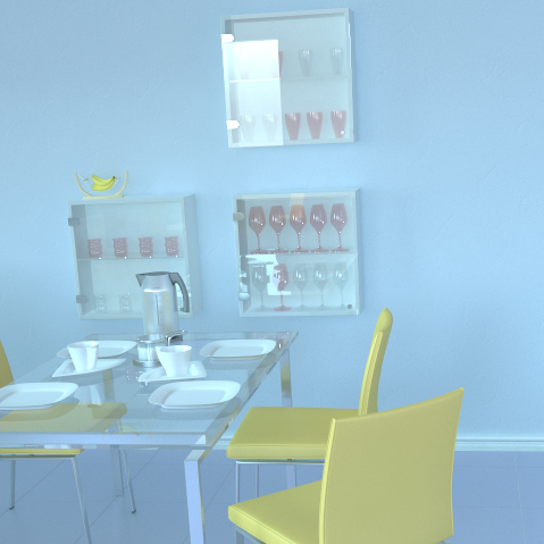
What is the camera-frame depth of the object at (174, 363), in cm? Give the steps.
Opposite edges: (156, 352), (191, 352)
Physical size across the line of sight ≈ 9.8 cm
Size in the image = 191 - 156 = 35 px
Focal length ≈ 1010 px
Distance from the camera = focal length · physical size / size in the image = 1010 · 9.8 / 35 = 282.8 cm
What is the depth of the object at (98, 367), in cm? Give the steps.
Opposite edges: (52, 376), (125, 359)
Physical size across the line of sight ≈ 22.0 cm
Size in the image = √((125 - 52)² + (376 - 359)²) = 75 px
Distance from the camera = focal length · physical size / size in the image = 1010 · 22.0 / 75 = 296.3 cm
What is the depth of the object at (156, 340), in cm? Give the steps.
Opposite edges: (135, 345), (182, 340)
Physical size across the line of sight ≈ 14.1 cm
Size in the image = √((182 - 135)² + (345 - 340)²) = 47 px
Distance from the camera = focal length · physical size / size in the image = 1010 · 14.1 / 47 = 303.0 cm
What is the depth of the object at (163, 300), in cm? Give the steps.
Opposite edges: (162, 271), (162, 337)
Physical size across the line of sight ≈ 21.7 cm
Size in the image = 337 - 271 = 66 px
Distance from the camera = focal length · physical size / size in the image = 1010 · 21.7 / 66 = 332.1 cm
